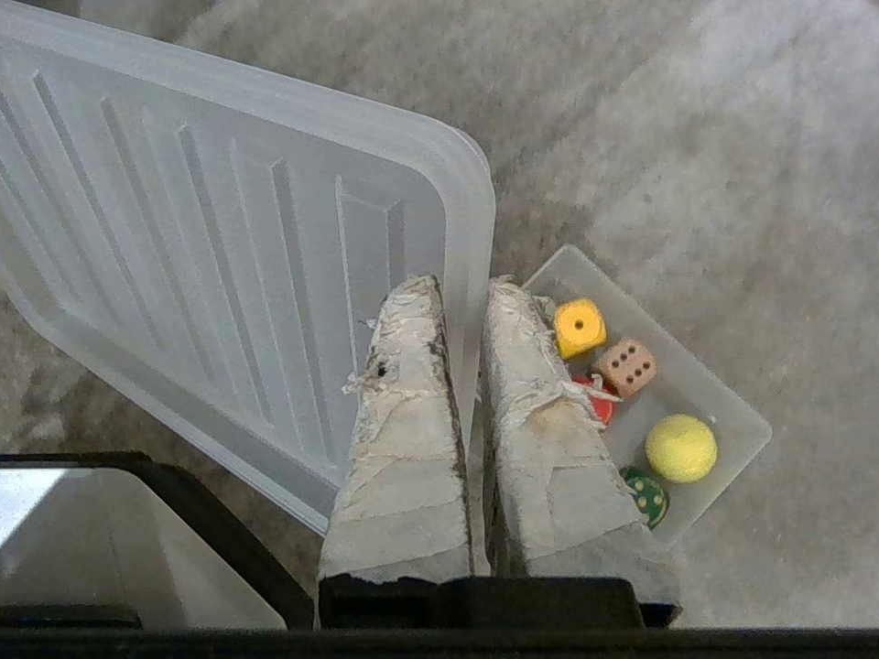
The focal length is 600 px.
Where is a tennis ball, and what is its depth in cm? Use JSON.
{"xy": [682, 442], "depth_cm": 57.6}
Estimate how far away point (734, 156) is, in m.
0.693
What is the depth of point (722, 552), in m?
0.612
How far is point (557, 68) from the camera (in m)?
0.725
